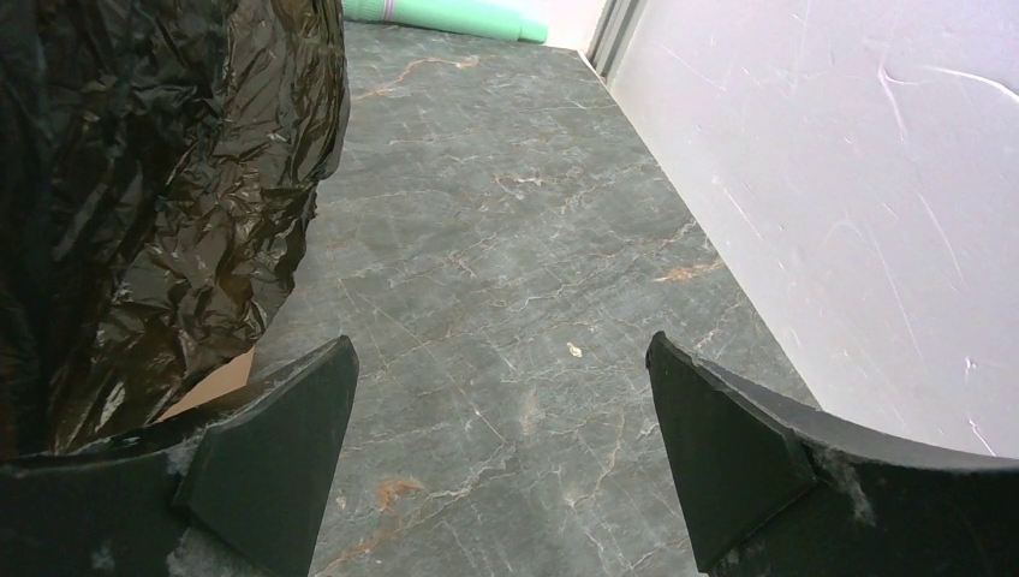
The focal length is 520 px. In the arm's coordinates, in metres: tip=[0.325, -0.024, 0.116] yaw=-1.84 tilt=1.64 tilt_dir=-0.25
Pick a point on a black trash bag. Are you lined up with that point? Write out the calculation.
Black trash bag: pixel (196, 93)
Where the gripper would land if it went straight down: (442, 491)
Offset right in the image: about -0.078 m
Offset up in the image: about 0.014 m
Image right, in the arm's axes = (cos(yaw), sin(yaw)) = (cos(-1.84), sin(-1.84)) = (-0.266, -0.964)
Image up, in the arm's axes = (-sin(yaw), cos(yaw)) = (0.964, -0.266)
Move = offset right * image right + offset up * image up = -0.078 * (-0.266, -0.964) + 0.014 * (0.964, -0.266) = (0.034, 0.071) m
Target = tip + move = (0.325, -0.024) + (0.034, 0.071) = (0.359, 0.047) m
Distance to move = sqrt(0.034^2 + 0.071^2) = 0.079 m
Lined up (within 0.02 m)? 0.079 >= 0.02, so no
